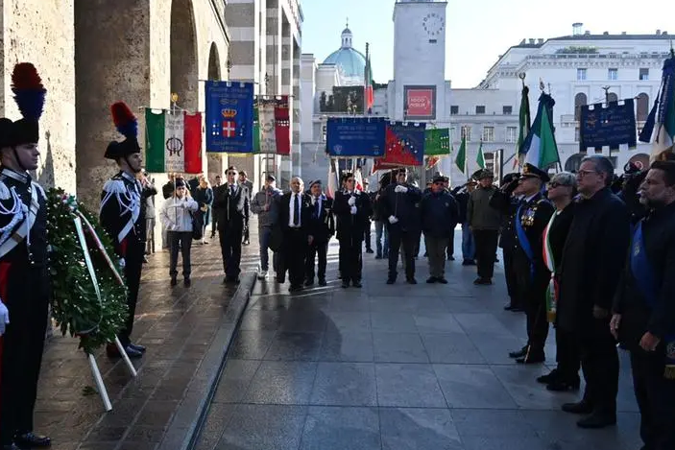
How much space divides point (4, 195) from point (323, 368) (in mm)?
3428

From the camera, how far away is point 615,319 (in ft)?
14.1

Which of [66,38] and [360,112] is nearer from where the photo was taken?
[66,38]

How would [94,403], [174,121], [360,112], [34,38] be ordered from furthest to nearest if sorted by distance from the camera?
[360,112], [174,121], [34,38], [94,403]

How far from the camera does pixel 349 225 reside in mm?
11470

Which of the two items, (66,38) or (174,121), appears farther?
(174,121)

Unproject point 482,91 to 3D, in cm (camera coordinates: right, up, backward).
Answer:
(1702, 1566, -7608)

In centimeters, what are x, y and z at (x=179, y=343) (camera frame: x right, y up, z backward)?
(-169, -126, -685)

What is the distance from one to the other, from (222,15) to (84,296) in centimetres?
2029

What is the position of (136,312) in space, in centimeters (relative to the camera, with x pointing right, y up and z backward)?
(-259, -113, -831)

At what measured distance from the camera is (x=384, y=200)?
39.7 feet

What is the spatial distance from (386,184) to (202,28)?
8.95m

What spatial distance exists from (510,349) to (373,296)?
348cm

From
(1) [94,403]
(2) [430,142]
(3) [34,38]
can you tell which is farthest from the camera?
(2) [430,142]

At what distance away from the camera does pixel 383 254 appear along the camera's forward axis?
1609 centimetres

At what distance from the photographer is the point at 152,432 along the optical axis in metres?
4.45

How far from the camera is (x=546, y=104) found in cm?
1039

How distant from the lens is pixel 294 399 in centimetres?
545

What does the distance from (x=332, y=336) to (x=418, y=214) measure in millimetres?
4610

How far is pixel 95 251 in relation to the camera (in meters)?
5.36

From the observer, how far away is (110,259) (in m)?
5.43

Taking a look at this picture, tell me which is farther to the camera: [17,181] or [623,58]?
[623,58]

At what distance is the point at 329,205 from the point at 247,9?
74.0 ft
